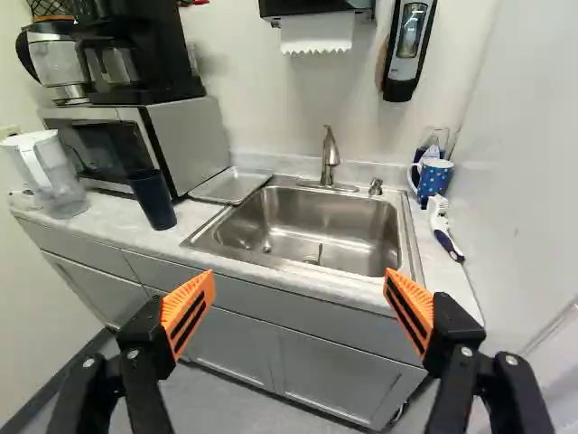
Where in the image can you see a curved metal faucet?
[331, 160]

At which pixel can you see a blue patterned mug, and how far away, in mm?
(435, 177), 681 mm

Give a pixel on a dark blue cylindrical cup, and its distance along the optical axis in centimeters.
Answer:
(152, 200), 58.7 centimeters

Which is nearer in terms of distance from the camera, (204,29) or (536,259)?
(536,259)

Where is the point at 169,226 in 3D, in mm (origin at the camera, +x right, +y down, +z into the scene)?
(-390, -2, 653)

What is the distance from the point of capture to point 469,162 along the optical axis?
0.585 metres

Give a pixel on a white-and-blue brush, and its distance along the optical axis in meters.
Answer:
(442, 229), 0.615 meters

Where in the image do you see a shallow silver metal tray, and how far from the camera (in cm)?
(230, 185), 91.7 cm

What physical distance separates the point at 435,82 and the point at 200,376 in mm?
1541

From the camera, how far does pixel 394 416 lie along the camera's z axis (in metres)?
0.749

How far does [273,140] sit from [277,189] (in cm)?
24.0

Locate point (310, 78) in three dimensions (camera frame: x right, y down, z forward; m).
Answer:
(0.048, -0.553, 0.792)

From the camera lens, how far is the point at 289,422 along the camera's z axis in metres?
0.889

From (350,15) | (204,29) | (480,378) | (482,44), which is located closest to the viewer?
(480,378)

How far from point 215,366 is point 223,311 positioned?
509 mm

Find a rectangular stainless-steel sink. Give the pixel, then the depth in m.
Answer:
(307, 231), 0.941 m

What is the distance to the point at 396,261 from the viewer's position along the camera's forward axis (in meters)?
0.555

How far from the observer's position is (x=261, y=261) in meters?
0.539

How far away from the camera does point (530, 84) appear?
373 millimetres

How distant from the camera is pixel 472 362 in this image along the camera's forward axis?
0.098 metres

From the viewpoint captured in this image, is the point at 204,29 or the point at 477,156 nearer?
the point at 477,156

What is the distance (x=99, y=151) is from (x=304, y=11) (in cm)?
79.7

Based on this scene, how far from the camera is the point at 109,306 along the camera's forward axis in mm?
1002
